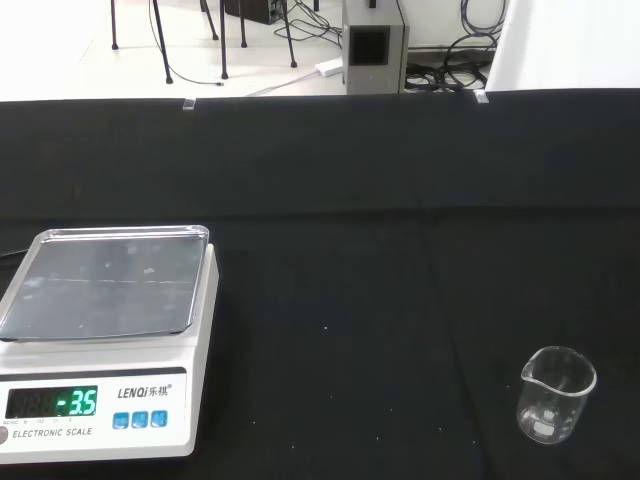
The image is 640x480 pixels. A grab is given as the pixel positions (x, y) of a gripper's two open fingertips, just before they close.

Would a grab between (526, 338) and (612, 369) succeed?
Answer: No

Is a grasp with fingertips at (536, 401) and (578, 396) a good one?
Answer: No

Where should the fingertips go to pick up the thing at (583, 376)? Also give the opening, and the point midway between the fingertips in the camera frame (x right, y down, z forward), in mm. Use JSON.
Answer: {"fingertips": [[510, 369], [598, 409]], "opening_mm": 77, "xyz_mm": [202, 130, 538]}

